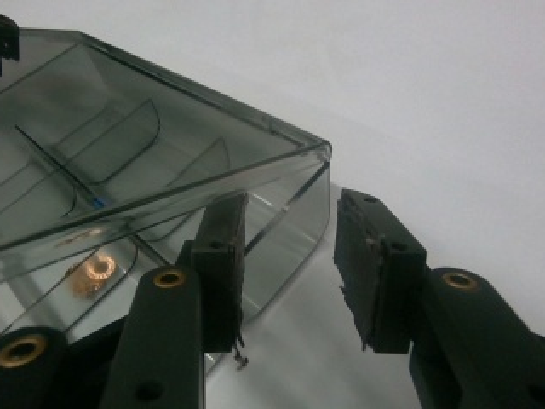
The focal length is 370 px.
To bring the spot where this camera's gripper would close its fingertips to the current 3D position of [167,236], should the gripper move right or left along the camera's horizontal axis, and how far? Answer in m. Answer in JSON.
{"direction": "left", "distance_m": 0.053}

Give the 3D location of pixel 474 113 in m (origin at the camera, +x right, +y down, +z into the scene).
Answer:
(0.105, -0.047, 0.196)

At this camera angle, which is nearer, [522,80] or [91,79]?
[522,80]

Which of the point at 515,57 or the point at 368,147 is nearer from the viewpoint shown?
the point at 368,147

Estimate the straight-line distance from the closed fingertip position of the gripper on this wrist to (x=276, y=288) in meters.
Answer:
0.05

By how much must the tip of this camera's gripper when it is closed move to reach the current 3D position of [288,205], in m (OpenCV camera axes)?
(0.002, -0.006, 0.009)

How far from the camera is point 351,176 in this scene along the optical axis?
183mm

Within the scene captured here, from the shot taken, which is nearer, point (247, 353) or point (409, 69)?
point (247, 353)

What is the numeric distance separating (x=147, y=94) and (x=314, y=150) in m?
0.12

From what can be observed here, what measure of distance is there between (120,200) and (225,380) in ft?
0.36

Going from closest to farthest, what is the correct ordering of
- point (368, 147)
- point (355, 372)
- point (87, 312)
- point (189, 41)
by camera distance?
1. point (355, 372)
2. point (87, 312)
3. point (368, 147)
4. point (189, 41)

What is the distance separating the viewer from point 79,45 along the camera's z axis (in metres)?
0.21

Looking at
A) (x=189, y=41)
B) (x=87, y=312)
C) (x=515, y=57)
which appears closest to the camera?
(x=87, y=312)

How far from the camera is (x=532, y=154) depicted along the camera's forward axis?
0.576 feet

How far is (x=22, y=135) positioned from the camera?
211mm

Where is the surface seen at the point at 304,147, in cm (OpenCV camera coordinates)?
(1.0, -1.9, 12.5)

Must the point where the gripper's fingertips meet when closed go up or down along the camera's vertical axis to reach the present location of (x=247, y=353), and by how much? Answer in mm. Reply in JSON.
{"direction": "down", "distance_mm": 50}

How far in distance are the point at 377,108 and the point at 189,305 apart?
7.05 inches

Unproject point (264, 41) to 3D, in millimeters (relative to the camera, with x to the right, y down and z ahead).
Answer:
(-6, -118, 269)

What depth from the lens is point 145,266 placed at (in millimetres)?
165

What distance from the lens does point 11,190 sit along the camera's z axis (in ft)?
0.69

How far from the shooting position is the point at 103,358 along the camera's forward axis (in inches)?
2.46

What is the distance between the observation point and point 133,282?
162mm

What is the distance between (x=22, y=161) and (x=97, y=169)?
0.06 meters

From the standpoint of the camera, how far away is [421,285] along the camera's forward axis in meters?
0.07

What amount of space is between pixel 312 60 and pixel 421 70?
0.07 m

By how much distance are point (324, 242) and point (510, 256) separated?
7.2cm
